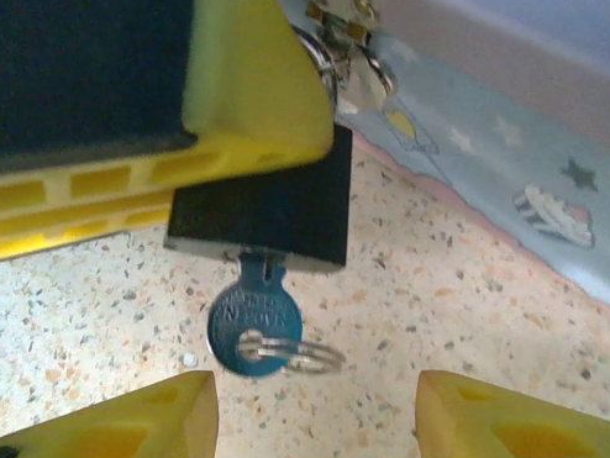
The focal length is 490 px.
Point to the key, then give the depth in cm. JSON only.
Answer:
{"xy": [252, 325], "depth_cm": 8.4}

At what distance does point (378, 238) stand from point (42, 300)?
111 millimetres

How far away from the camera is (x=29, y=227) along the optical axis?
72mm

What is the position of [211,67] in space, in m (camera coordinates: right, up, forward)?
(-0.011, 0.019, 0.057)

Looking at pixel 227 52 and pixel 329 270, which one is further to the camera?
pixel 329 270

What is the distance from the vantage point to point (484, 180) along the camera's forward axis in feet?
0.345

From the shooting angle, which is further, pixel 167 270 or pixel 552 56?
pixel 167 270

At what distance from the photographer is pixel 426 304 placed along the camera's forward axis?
124 millimetres

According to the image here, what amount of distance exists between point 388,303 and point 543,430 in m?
0.058

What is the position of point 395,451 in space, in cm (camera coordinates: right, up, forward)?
(2.1, -5.2, 11.4)

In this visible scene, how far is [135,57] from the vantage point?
51 mm

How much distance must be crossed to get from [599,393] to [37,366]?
0.155 metres

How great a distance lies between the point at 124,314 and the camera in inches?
5.83

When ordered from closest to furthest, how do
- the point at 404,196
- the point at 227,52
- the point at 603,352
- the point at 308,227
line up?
1. the point at 227,52
2. the point at 308,227
3. the point at 603,352
4. the point at 404,196

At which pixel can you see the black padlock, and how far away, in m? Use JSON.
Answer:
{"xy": [264, 214], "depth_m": 0.081}

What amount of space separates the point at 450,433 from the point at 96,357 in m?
0.111

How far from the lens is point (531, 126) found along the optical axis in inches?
3.07

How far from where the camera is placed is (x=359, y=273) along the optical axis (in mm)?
132

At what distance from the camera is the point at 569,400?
10.8 cm
